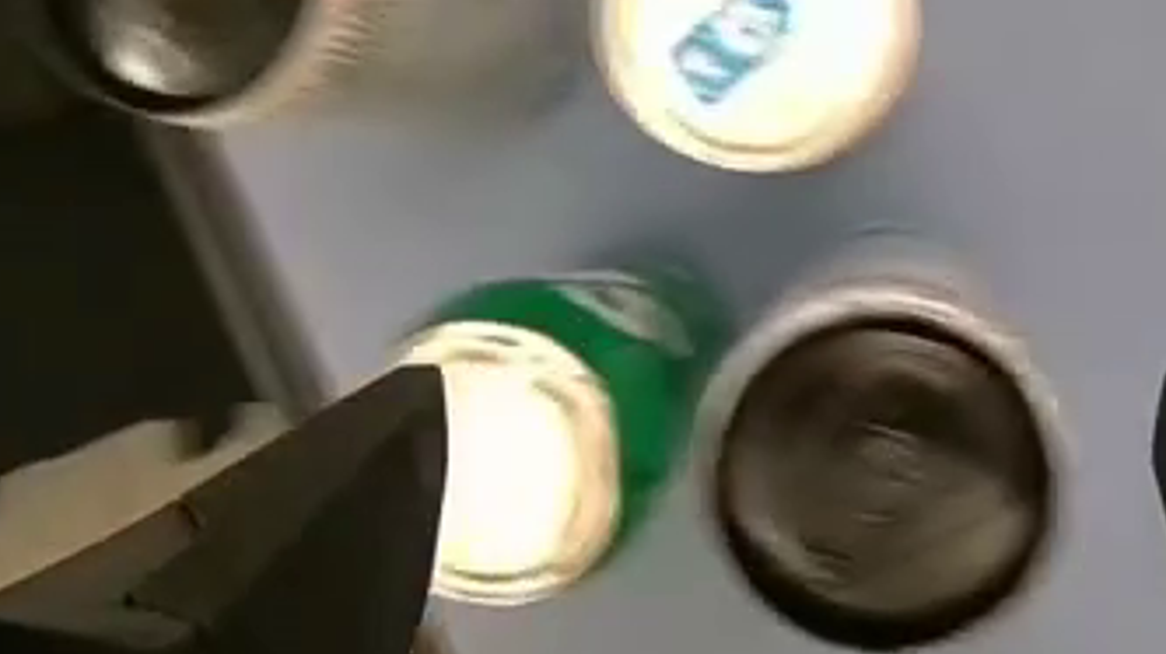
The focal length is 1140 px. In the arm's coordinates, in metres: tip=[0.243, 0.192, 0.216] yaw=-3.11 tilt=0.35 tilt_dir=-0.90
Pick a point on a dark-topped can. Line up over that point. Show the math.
Dark-topped can: at (880, 463)
Spot straight below the gripper: (866, 314)
Gap right in the image: about 0.002 m
Gap up in the image: about -0.022 m
Image right, in the arm's axes = (cos(yaw), sin(yaw)) = (cos(-3.11), sin(-3.11)) = (-1.000, -0.032)
Image up, in the arm's axes = (-sin(yaw), cos(yaw)) = (0.032, -1.000)
Move = gap right * image right + gap up * image up = 0.002 * (-1.000, -0.032) + (-0.022) * (0.032, -1.000) = (-0.003, 0.022) m
New position = tip + move = (0.243, 0.192) + (-0.003, 0.022) = (0.240, 0.214) m
Distance to move = sqrt((-0.003)^2 + 0.022^2) = 0.022 m
Lined up before moving (within 0.02 m)? 0.022 >= 0.02, so no
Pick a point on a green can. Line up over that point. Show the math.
Green can: at (509, 431)
Spot straight below the gripper: (866, 314)
Gap right in the image: about -0.067 m
Gap up in the image: about -0.028 m
Image right, in the arm's axes = (cos(yaw), sin(yaw)) = (cos(-3.11), sin(-3.11)) = (-1.000, -0.032)
Image up, in the arm's axes = (-sin(yaw), cos(yaw)) = (0.032, -1.000)
Move = gap right * image right + gap up * image up = -0.067 * (-1.000, -0.032) + (-0.028) * (0.032, -1.000) = (0.066, 0.030) m
New position = tip + move = (0.243, 0.192) + (0.066, 0.030) = (0.309, 0.222) m
Distance to move = sqrt(0.066^2 + 0.030^2) = 0.072 m
Lined up before moving (within 0.02 m)? 0.072 >= 0.02, so no
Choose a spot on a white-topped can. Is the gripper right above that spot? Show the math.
White-topped can: at (751, 8)
Spot straight below the gripper: (866, 314)
Gap right in the image: about -0.021 m
Gap up in the image: about 0.049 m
Image right, in the arm's axes = (cos(yaw), sin(yaw)) = (cos(-3.11), sin(-3.11)) = (-1.000, -0.032)
Image up, in the arm's axes = (-sin(yaw), cos(yaw)) = (0.032, -1.000)
Move = gap right * image right + gap up * image up = -0.021 * (-1.000, -0.032) + 0.049 * (0.032, -1.000) = (0.023, -0.048) m
New position = tip + move = (0.243, 0.192) + (0.023, -0.048) = (0.266, 0.144) m
Distance to move = sqrt(0.023^2 + (-0.048)^2) = 0.053 m
Lined up (within 0.02 m)? 0.053 >= 0.02, so no
